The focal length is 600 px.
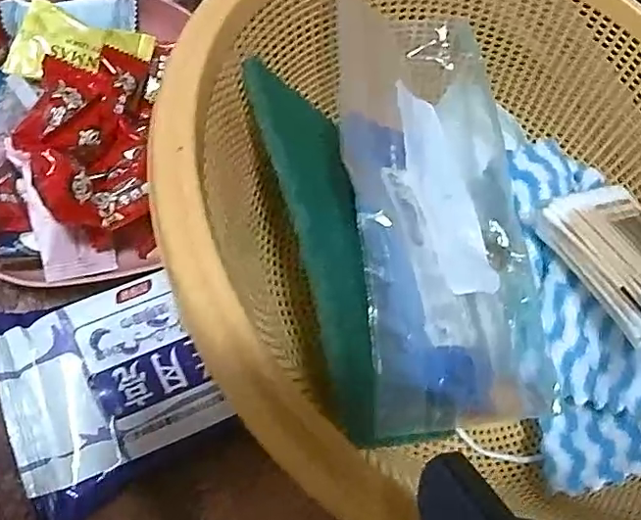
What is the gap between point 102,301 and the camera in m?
0.225

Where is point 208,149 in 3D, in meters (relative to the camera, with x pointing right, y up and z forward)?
(-0.035, 0.036, 0.189)

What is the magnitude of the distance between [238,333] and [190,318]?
14 mm

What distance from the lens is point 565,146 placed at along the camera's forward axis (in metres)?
0.305

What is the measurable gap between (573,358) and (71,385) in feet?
0.687

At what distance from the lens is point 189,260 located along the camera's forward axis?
0.516 ft

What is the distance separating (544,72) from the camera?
0.292 m

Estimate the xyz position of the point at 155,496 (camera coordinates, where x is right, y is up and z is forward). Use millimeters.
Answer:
(-62, -93, 218)

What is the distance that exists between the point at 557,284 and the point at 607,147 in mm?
97

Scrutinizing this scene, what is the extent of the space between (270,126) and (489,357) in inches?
4.58

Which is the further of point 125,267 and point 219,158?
point 125,267

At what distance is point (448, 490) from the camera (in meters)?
0.104

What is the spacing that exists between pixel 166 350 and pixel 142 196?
0.061 metres

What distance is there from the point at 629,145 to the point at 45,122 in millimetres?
286

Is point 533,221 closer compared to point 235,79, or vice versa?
point 235,79

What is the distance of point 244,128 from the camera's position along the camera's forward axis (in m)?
0.216

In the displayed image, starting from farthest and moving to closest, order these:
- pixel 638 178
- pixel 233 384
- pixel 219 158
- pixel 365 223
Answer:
pixel 638 178 > pixel 365 223 > pixel 219 158 > pixel 233 384

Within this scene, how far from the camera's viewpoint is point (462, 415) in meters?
0.210

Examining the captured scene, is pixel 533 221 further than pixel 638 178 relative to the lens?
No

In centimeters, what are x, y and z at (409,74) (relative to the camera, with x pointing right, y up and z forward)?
(4.0, 7.7, 24.7)

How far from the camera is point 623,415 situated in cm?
23.2

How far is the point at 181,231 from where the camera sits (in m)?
0.160

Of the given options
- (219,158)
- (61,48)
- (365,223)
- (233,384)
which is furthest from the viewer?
(61,48)
